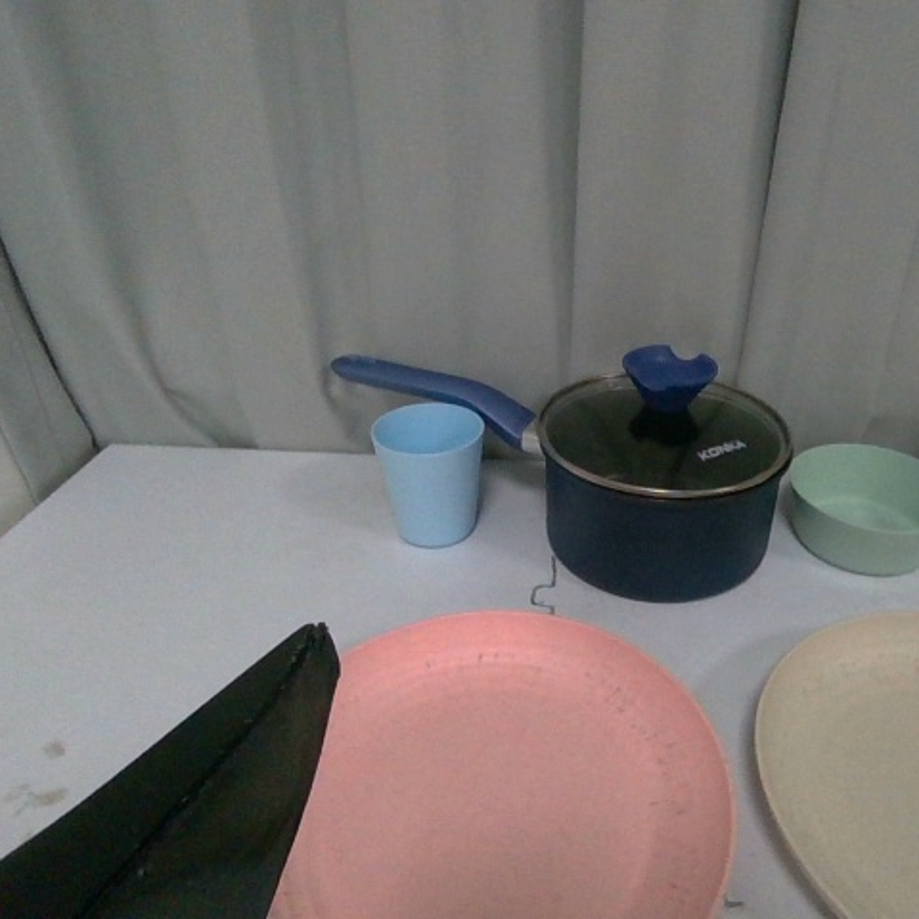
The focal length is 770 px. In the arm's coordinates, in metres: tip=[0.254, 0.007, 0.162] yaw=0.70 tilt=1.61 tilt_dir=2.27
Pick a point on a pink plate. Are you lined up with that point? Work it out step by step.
Pink plate: at (517, 766)
Where the gripper would land if it went straight down: below the picture
Error right in the picture ~ -0.022 m
Error up in the picture ~ 0.194 m
Picture right, in the arm's axes = (cos(yaw), sin(yaw)) = (cos(0.70), sin(0.70)) = (0.765, 0.644)
Picture up, in the arm's axes = (-sin(yaw), cos(yaw)) = (-0.644, 0.765)
Move = error right * picture right + error up * picture up = -0.022 * (0.765, 0.644) + 0.194 * (-0.644, 0.765) = (-0.142, 0.134) m
New position = tip + move = (0.254, 0.007) + (-0.142, 0.134) = (0.112, 0.141) m
Distance to move = sqrt((-0.142)**2 + 0.134**2) = 0.195 m
Lined up (within 0.02 m)? 0.195 >= 0.02, so no
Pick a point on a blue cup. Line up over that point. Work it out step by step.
Blue cup: at (424, 498)
Where the gripper would land if it went straight down: below the picture
Error right in the picture ~ -0.094 m
Error up in the picture ~ 0.372 m
Picture right, in the arm's axes = (cos(yaw), sin(yaw)) = (cos(0.70), sin(0.70)) = (0.765, 0.644)
Picture up, in the arm's axes = (-sin(yaw), cos(yaw)) = (-0.644, 0.765)
Move = error right * picture right + error up * picture up = -0.094 * (0.765, 0.644) + 0.372 * (-0.644, 0.765) = (-0.311, 0.224) m
New position = tip + move = (0.254, 0.007) + (-0.311, 0.224) = (-0.057, 0.231) m
Distance to move = sqrt((-0.311)**2 + 0.224**2) = 0.383 m
Lined up before moving (within 0.02 m)? 0.383 >= 0.02, so no
